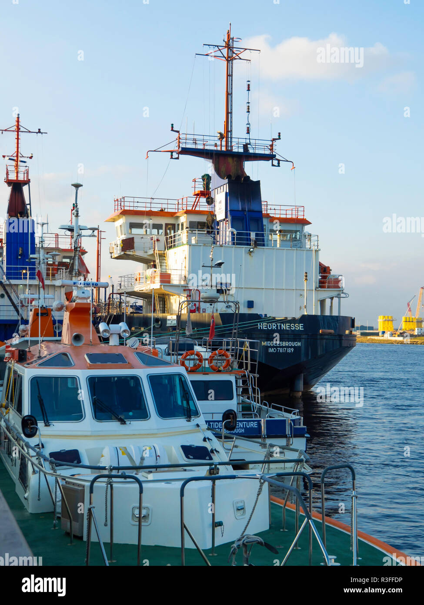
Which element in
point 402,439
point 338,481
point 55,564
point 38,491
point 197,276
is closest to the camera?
point 55,564

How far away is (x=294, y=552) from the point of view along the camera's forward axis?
698 cm

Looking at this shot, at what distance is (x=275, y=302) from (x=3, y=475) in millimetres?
22695

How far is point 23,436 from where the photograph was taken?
8648mm

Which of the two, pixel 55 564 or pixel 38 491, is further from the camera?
pixel 38 491

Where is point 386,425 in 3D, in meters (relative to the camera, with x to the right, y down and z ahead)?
(7.87, 5.55, 27.34)

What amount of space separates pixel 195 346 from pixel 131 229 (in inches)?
890

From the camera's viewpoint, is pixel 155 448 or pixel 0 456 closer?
pixel 155 448

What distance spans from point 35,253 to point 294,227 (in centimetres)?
1662

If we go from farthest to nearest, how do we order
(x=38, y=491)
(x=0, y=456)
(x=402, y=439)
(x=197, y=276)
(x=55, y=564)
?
(x=197, y=276) → (x=402, y=439) → (x=0, y=456) → (x=38, y=491) → (x=55, y=564)

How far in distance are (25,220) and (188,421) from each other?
30761 mm

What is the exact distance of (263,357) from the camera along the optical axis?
86.9ft

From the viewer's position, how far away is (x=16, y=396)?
10.2m

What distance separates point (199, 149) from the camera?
35.6m

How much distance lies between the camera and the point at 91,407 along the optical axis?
29.3 ft

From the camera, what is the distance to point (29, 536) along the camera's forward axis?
23.6 ft

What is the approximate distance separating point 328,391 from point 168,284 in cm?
1481

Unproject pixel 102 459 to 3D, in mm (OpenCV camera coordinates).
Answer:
(-1490, 2131, 8234)

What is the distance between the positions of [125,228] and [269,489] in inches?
1323

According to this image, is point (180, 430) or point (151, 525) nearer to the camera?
point (151, 525)

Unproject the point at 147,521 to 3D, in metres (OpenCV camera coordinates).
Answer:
(-0.73, 2.47, 6.85)

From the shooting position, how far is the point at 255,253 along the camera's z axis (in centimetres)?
3159

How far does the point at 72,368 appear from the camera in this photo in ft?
30.4
